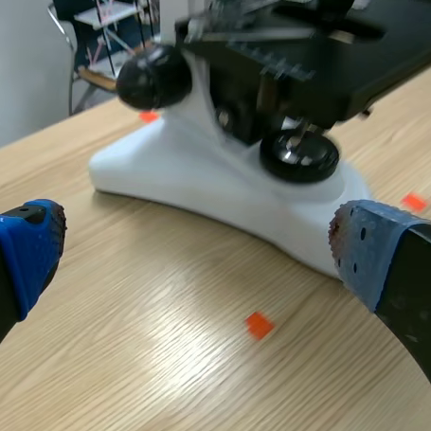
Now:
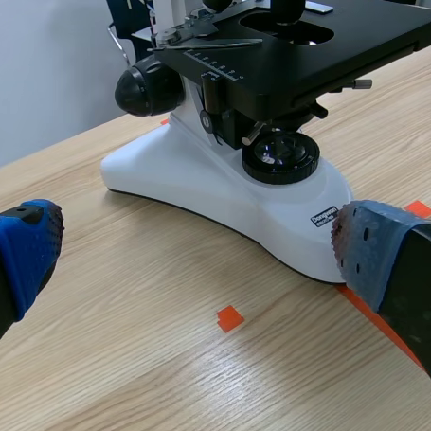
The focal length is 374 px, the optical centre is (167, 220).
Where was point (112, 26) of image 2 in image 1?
[52, 7]
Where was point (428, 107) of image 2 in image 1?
[399, 102]
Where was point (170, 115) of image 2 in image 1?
[166, 109]
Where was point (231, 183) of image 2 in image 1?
[249, 183]
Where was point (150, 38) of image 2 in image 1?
[96, 21]
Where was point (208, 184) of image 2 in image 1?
[222, 184]
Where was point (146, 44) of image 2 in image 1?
[87, 27]
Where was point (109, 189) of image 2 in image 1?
[96, 191]
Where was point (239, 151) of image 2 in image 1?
[252, 149]
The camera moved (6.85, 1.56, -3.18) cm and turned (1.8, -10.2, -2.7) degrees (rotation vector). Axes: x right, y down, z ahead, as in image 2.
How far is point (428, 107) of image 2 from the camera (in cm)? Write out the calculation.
Match in image 1: (399, 102)
Lens distortion: small
With the camera's turn undone = (399, 102) rotated by (-1.8, 10.2, 2.7) degrees = (507, 113)
Shift in x = 507 - 428 = 79 px
Pixels from centre = 507 - 167 = 340 px
Depth = (focal length × move right - pixels from centre × move ahead) / shift = (374 × 6.85 - 340 × (-3.18)) / 79 = (2561.9 - (-1081.2)) / 79 = 3643.1 / 79 = 46.1 cm
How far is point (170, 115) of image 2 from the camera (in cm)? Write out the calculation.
Match in image 1: (166, 109)
Lens distortion: small
With the camera's turn undone = (166, 109) rotated by (-1.8, 10.2, 2.7) degrees = (238, 122)
Shift in x = 238 - 170 = 68 px
Pixels from centre = 238 - 167 = 71 px
Depth = (focal length × move right - pixels from centre × move ahead) / shift = (374 × 6.85 - 71 × (-3.18)) / 68 = (2561.9 - (-225.78)) / 68 = 2787.68 / 68 = 41.0 cm
